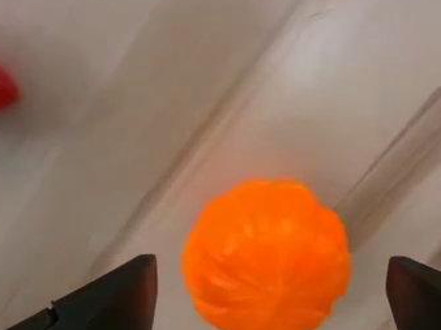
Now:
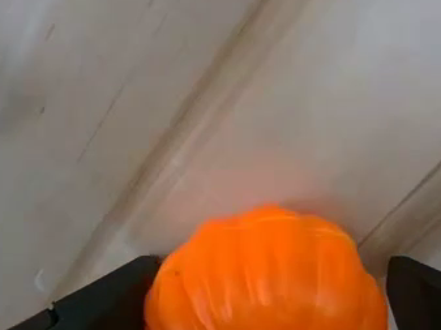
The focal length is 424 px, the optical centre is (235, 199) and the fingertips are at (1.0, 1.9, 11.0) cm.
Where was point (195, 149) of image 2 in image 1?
[216, 143]
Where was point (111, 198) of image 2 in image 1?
[153, 180]
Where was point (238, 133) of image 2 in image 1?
[246, 132]
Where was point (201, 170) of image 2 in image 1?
[219, 159]
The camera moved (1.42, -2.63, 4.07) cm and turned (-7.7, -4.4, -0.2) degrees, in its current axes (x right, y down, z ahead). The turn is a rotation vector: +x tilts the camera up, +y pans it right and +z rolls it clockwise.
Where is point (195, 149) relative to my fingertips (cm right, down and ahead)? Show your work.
Match in image 1: (216, 143)
Lens distortion: small
With the camera's turn undone = (216, 143) rotated by (7.7, 4.4, 0.2) degrees = (249, 84)
Disparity in y = 84 − 149 = -65 px
Pixels from centre = 84 − 199 = -115 px
Depth = (focal length × move down − pixels from centre × move ahead) / disparity = (424 × (-2.63) − (-115) × 4.07) / (-65) = (-1115.12 − (-468.05)) / (-65) = -647.07 / (-65) = 10.0 cm
Right of the camera = (x − centre x) × depth / focal length = (195 − 235) × 10.0 / 424 = -0.9 cm
Down from the camera = (y − centre y) × depth / focal length = (149 − 199) × 10.0 / 424 = -1.2 cm
From the fingertips = (right, down, depth) − fingertips = (-0.9, -1.2, 10.0) − (1.0, 1.9, 11.0) = (-1.9, -3.1, -1.0) cm
Would the fingertips close on that exact spot? no
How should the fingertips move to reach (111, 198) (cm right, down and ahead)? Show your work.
Match in image 1: (153, 180)
Lens distortion: small
With the camera's turn undone = (153, 180) rotated by (7.7, 4.4, 0.2) degrees = (186, 123)
Disparity in x = 186 − 111 = 75 px
Pixels from centre = 186 − 235 = -49 px
Depth = (focal length × move right − pixels from centre × move ahead) / disparity = (424 × 1.42 − (-49) × 4.07) / 75 = (602.08 − (-199.43)) / 75 = 801.51 / 75 = 10.7 cm
Right of the camera = (x − centre x) × depth / focal length = (111 − 235) × 10.7 / 424 = -3.1 cm
Down from the camera = (y − centre y) × depth / focal length = (198 − 199) × 10.7 / 424 = 0.0 cm
From the fingertips = (right, down, depth) − fingertips = (-3.1, 0.0, 10.7) − (1.0, 1.9, 11.0) = (-4.1, -1.9, -0.3) cm
Would the fingertips close on that exact spot? no
